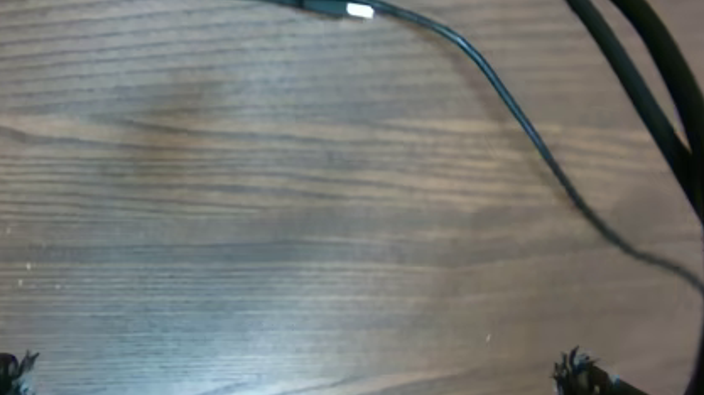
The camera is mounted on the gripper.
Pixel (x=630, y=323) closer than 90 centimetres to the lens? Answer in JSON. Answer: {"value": true}
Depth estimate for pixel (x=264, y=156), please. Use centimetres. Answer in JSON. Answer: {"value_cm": 31.2}
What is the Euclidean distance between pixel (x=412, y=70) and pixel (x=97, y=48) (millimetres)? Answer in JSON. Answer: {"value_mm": 175}
